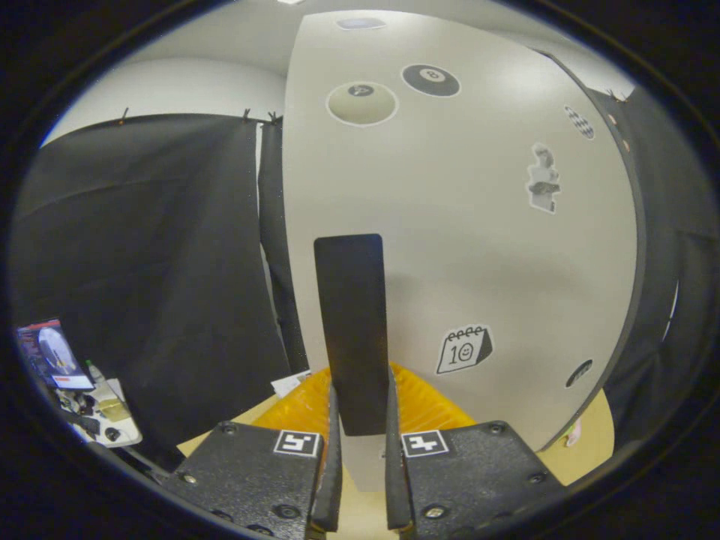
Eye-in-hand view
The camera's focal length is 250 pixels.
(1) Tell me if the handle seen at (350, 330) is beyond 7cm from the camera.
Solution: Yes
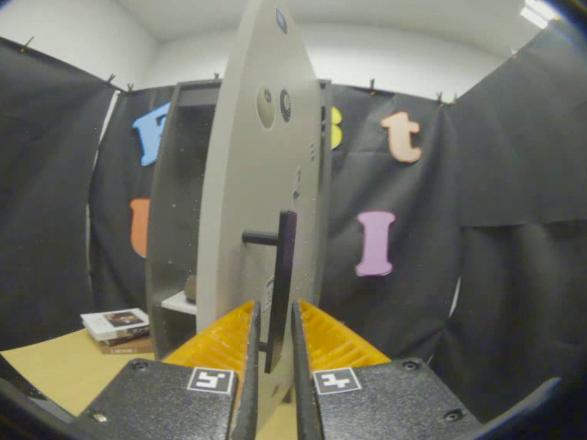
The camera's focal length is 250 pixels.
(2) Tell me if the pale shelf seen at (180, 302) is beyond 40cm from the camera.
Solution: Yes
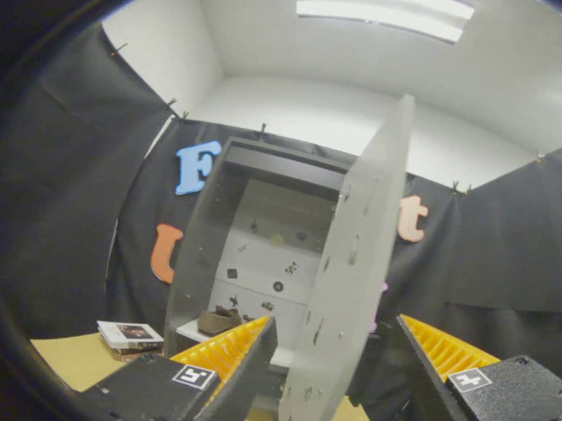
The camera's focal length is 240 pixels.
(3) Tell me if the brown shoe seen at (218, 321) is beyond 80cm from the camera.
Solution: No
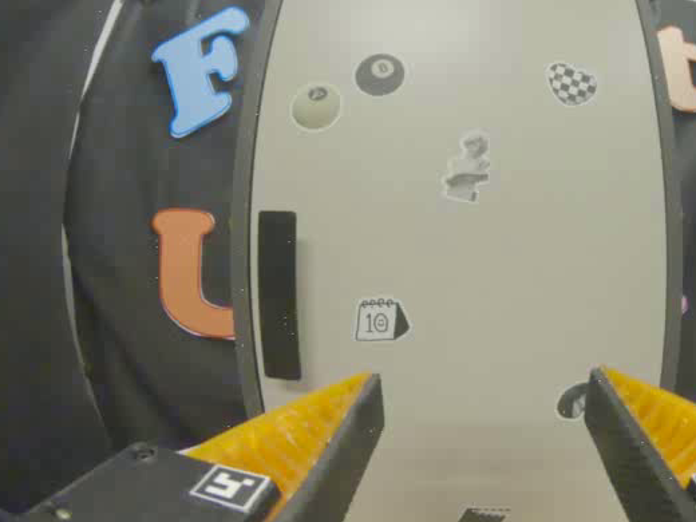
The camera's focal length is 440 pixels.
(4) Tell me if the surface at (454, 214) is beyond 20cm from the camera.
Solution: Yes
